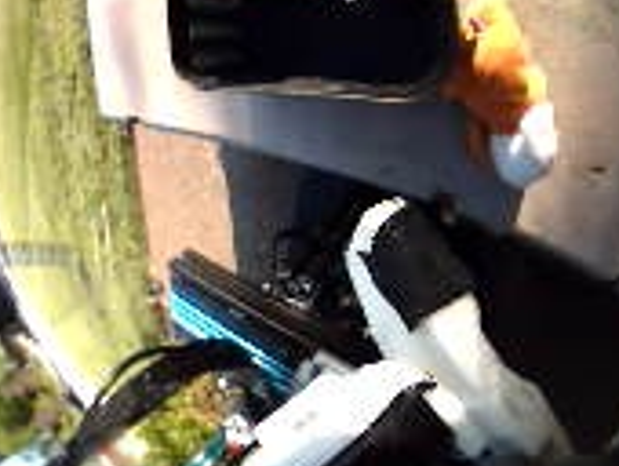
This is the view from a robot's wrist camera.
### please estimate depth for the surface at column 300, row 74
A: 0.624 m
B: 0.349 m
B

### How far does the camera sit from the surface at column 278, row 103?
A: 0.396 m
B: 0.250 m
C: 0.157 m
A

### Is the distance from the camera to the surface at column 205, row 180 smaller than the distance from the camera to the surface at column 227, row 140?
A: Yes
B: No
B

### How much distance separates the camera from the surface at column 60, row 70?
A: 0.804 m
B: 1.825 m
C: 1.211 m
C

